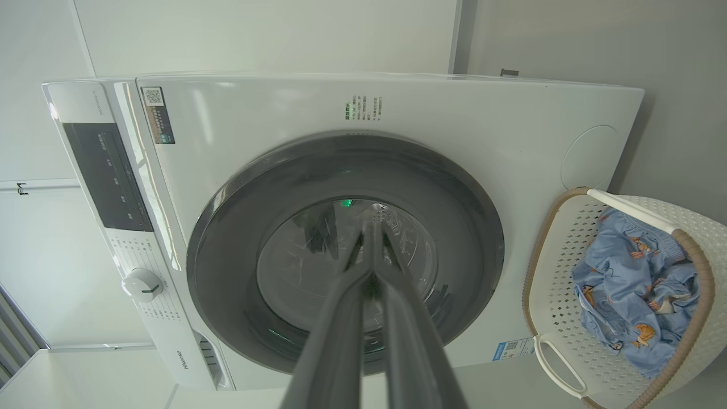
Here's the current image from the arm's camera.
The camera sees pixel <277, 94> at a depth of 32.3 centimeters.
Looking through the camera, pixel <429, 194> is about 36.2 centimeters away.
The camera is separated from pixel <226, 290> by 38.7 centimeters.
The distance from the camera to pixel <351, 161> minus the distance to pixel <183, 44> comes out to -46.5 centimeters.
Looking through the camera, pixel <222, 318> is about 39.7 centimeters away.
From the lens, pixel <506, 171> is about 40.3 centimeters away.
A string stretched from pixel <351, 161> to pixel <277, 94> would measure 11.5 centimeters.
